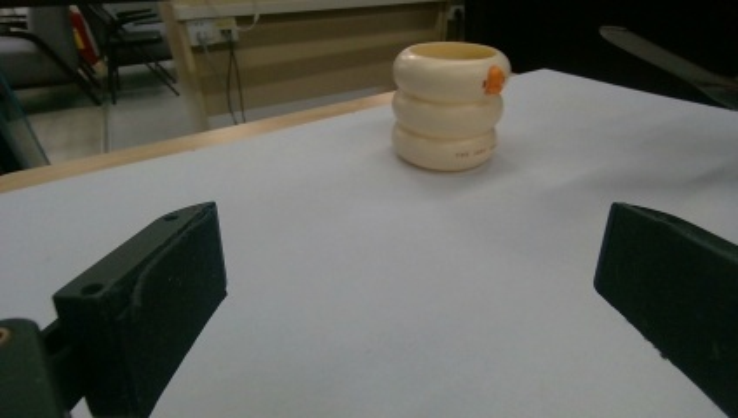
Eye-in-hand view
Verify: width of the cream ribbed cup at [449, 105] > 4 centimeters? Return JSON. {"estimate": true}
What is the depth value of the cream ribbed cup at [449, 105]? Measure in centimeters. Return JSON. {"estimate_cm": 31.9}
